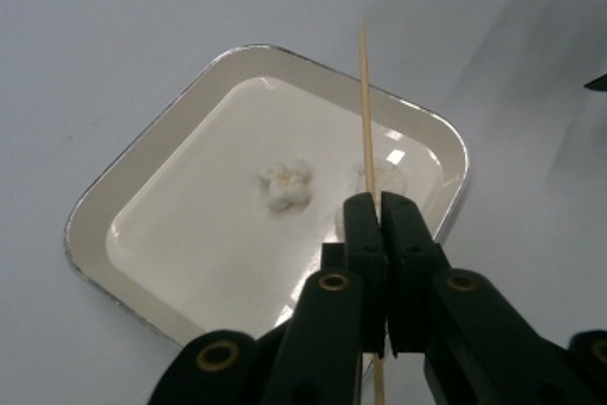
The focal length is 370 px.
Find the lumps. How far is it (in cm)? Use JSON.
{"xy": [287, 184], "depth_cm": 17.5}
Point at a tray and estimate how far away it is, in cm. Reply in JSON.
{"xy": [135, 193], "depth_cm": 18.7}
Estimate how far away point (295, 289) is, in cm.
16.5
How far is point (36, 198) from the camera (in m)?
0.191
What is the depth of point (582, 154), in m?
0.193
